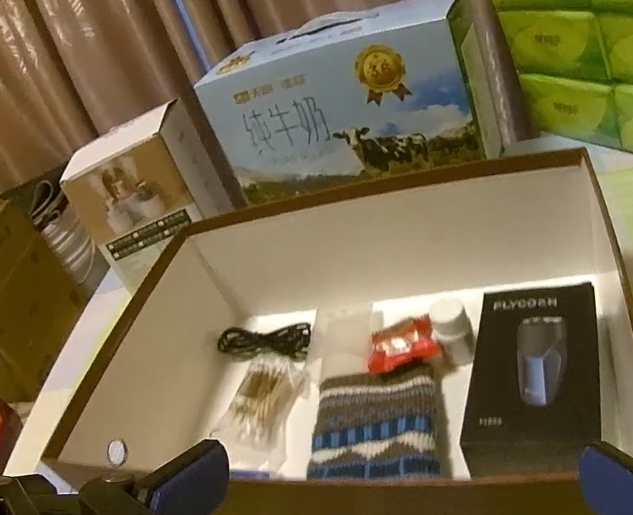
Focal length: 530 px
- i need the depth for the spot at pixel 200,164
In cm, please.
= 62.5
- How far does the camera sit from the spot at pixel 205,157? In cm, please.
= 64.6
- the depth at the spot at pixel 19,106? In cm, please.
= 149.3
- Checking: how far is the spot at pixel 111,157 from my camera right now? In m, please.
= 0.532
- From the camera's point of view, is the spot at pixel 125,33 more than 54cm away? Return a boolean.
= true
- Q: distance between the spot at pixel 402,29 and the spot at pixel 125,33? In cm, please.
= 118.4
